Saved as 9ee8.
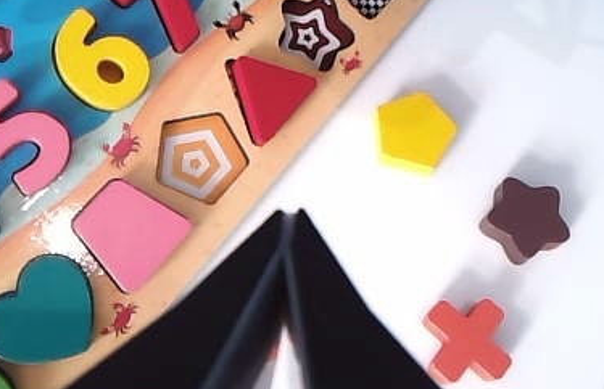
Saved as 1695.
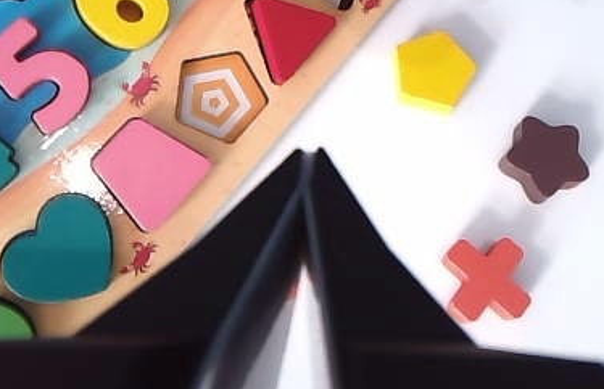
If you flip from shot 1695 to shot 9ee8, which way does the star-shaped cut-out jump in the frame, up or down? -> down
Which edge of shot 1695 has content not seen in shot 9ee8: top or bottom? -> bottom
